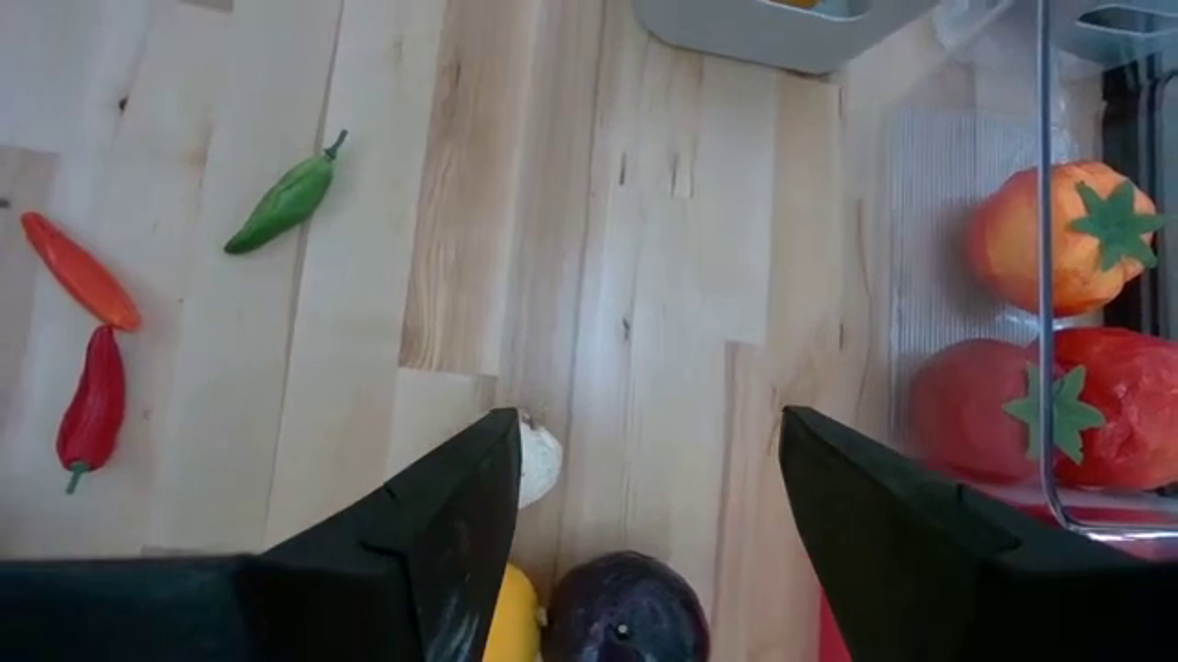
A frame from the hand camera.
I'd like the real length of the green chilli near (x=286, y=194), please. Use centimetres.
Answer:
5.9 centimetres
From this vantage point, how far off is the white garlic near (x=536, y=458)? Use centimetres.
Answer:
23.3 centimetres
Quick one: depth of the purple ball near (x=626, y=609)? Use centimetres.
Answer:
22.4 centimetres
What's the camera's distance to the red pepper near (x=94, y=403)? Use centimetres.
Answer:
22.4 centimetres
